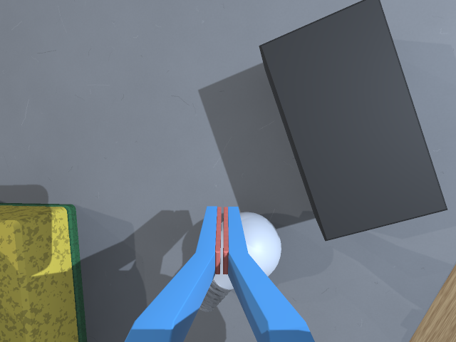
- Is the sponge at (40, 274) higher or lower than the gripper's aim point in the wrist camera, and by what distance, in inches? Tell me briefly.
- Estimate: 1.7 inches down.
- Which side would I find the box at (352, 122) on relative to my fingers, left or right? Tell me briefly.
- right
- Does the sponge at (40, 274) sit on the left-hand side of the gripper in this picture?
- yes
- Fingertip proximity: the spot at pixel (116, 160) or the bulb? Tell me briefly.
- Should be the bulb.
